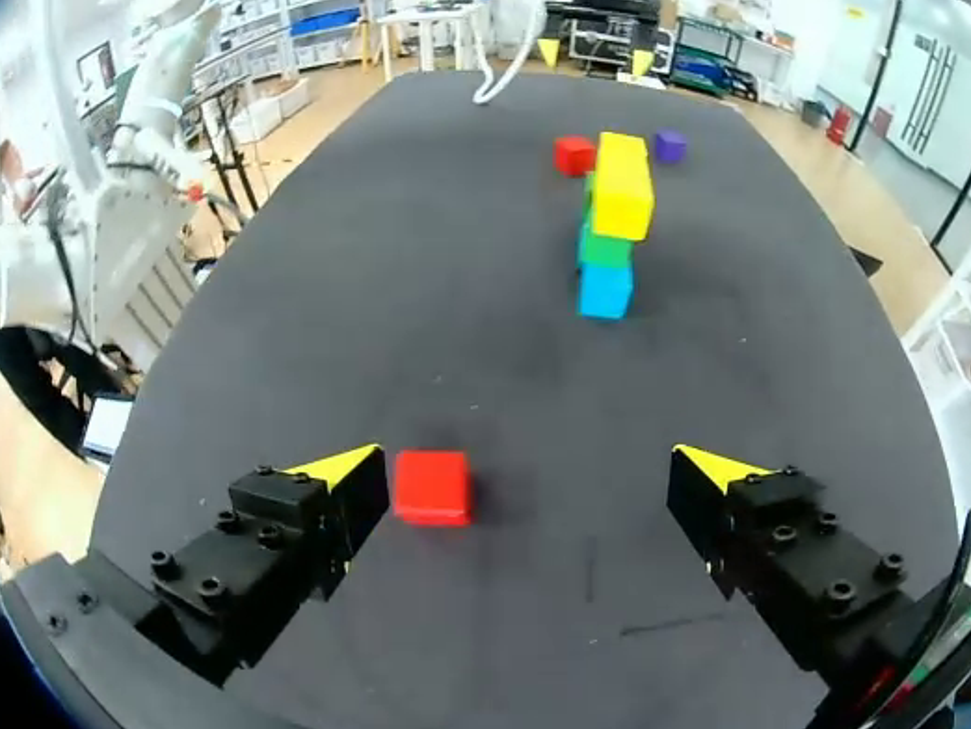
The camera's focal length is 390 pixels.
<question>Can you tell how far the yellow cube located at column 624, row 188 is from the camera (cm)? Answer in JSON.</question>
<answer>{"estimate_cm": 21.5}</answer>
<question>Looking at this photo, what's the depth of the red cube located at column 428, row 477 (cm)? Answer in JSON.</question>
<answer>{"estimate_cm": 15.8}</answer>
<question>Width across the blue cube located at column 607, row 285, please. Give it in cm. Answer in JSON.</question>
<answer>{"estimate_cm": 3.3}</answer>
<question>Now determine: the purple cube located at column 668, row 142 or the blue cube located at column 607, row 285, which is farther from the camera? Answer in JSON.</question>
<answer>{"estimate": "purple cube"}</answer>
